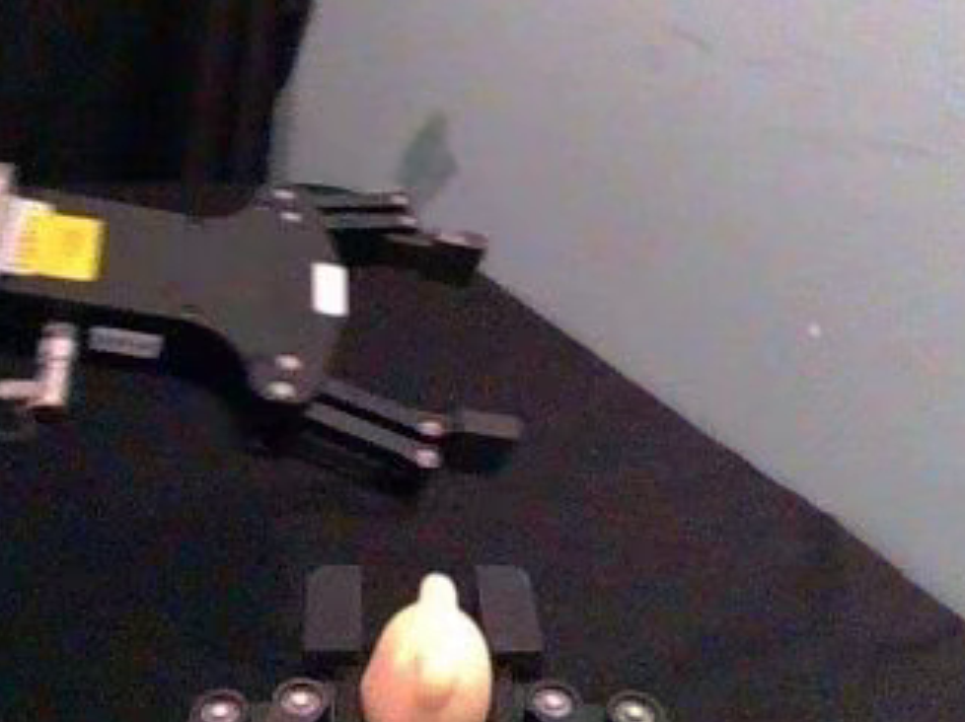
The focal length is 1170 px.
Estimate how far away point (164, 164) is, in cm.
100.8
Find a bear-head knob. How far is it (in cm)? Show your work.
Pixel: (427, 667)
Endpoints: (362, 677), (492, 677)
Apparent size = 492 - 362 = 130 px
Physical size ≈ 1.6 cm
Distance from the camera = focal length * physical size / apparent size = 1170 * 1.6 / 130 = 14.4 cm
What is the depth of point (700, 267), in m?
0.60
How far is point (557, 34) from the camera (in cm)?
68.6
